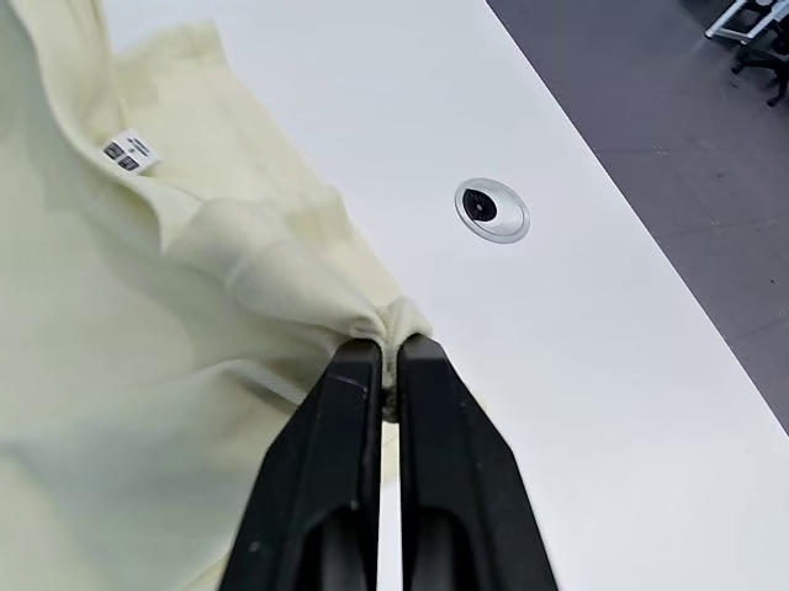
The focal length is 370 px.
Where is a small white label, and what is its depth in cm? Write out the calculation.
Position in the image: (130, 150)
Opposite edges: (114, 136), (146, 168)
Apparent size = sqrt((146 - 114)^2 + (168 - 136)^2) = 45 px
Real size: about 2.6 cm
Depth = focal length * real size / apparent size = 370 * 2.6 / 45 = 21.4 cm
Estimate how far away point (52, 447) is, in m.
0.14
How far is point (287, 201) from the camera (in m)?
0.22
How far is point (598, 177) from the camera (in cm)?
32.2
